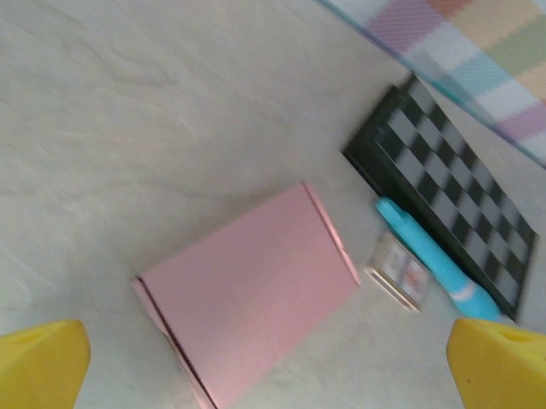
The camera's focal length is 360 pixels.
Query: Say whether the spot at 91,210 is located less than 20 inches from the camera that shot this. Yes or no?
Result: Yes
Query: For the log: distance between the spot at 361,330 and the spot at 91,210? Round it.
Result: 13 inches
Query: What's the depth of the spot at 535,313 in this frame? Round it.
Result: 24 inches
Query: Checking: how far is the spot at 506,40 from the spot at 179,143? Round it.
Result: 21 inches
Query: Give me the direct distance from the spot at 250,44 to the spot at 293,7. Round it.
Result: 4 inches
